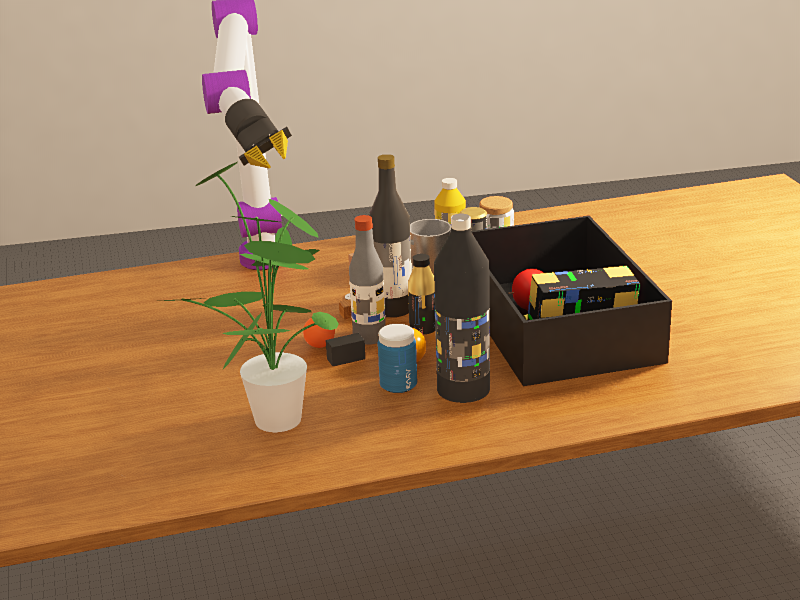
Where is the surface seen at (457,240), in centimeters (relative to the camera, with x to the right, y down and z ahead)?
(9.0, -9.3, 202.4)

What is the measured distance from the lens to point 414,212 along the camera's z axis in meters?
4.786

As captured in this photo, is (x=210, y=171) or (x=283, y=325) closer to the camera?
(x=283, y=325)

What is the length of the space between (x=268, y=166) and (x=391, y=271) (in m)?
0.305

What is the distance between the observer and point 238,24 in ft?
8.069

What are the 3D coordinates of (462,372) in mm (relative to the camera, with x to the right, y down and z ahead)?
(101, 117, 2101)

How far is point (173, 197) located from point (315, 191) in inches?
20.31

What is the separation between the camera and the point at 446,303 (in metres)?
2.054

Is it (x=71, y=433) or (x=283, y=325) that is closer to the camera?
(x=71, y=433)

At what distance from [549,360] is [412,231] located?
509mm

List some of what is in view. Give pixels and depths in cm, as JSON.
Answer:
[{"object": "box", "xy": [345, 349], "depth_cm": 224.3}]

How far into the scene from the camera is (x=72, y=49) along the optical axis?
14.418ft

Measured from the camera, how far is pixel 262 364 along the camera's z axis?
2.071 metres

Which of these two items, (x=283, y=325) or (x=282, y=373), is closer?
(x=282, y=373)

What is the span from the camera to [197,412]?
2130mm

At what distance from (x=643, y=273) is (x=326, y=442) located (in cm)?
64.2

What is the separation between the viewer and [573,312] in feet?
7.245

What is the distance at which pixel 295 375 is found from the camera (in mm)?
2036
